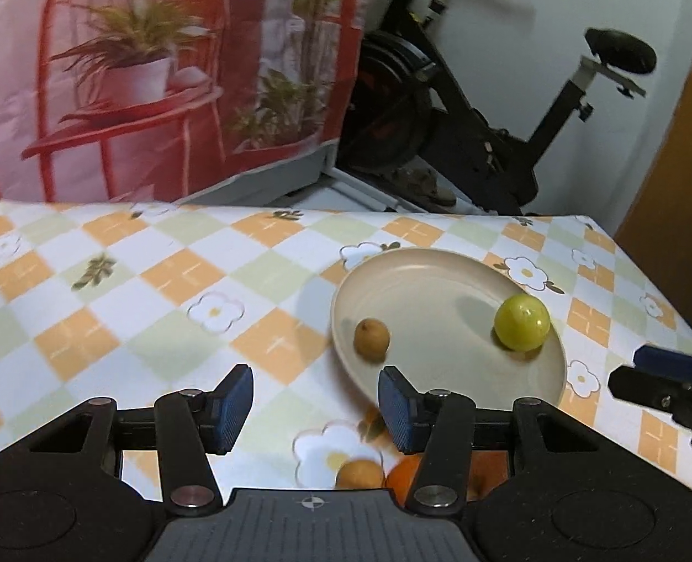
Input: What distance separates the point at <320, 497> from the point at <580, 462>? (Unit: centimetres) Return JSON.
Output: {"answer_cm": 4.9}
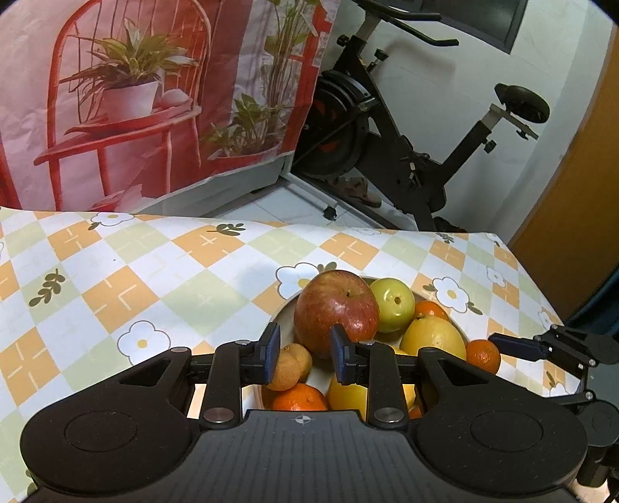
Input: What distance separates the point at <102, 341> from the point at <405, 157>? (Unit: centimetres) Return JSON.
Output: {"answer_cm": 95.2}
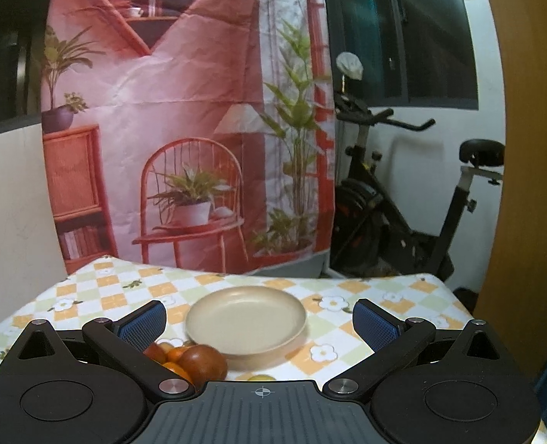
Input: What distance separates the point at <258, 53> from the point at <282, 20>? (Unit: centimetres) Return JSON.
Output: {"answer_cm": 23.4}
